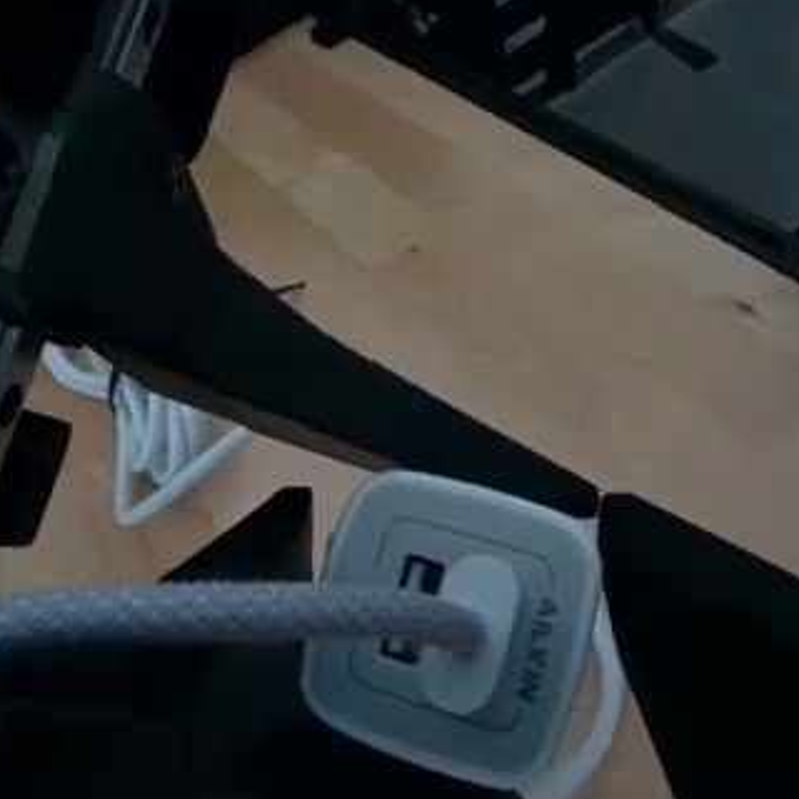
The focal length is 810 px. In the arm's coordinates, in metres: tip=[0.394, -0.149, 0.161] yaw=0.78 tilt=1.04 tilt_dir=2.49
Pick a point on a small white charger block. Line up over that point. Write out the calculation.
Small white charger block: pixel (478, 520)
Where the gripper would land: (546, 789)
Gap right in the image ≈ 0.006 m (measured in the arm's xy plane; from this camera angle, the point appears left of the landing spot)
Gap up in the image ≈ -0.010 m (measured in the arm's xy plane; from this camera angle, the point appears above the landing spot)
Image right, in the arm's axes = (cos(yaw), sin(yaw)) = (cos(0.78), sin(0.78)) = (0.711, 0.703)
Image up, in the arm's axes = (-sin(yaw), cos(yaw)) = (-0.703, 0.711)
Move = gap right × image right + gap up × image up = 0.006 × (0.711, 0.703) + (-0.010) × (-0.703, 0.711) = (0.011, -0.003) m
New position = tip + move = (0.394, -0.149) + (0.011, -0.003) = (0.405, -0.152) m
Length of the move = √(0.011² + (-0.003)²) = 0.011 m
Lined up already (within 0.02 m)? 0.011 < 0.02, so yes
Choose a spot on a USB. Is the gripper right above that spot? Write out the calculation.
USB: pixel (98, 627)
Where the gripper would land: (546, 789)
Gap right in the image ≈ -0.021 m
Gap up in the image ≈ -0.030 m (measured in the arm's xy plane; from this camera angle, the point appears above the landing spot)
Image right, in the arm's axes = (cos(yaw), sin(yaw)) = (cos(0.78), sin(0.78)) = (0.711, 0.703)
Image up, in the arm's axes = (-sin(yaw), cos(yaw)) = (-0.703, 0.711)
Move = gap right × image right + gap up × image up = -0.021 × (0.711, 0.703) + (-0.030) × (-0.703, 0.711) = (0.006, -0.036) m
New position = tip + move = (0.394, -0.149) + (0.006, -0.036) = (0.400, -0.185) m
Length of the move = √(0.006² + (-0.036)²) = 0.036 m
Lined up (within 0.02 m)? 0.036 ≥ 0.02, so no
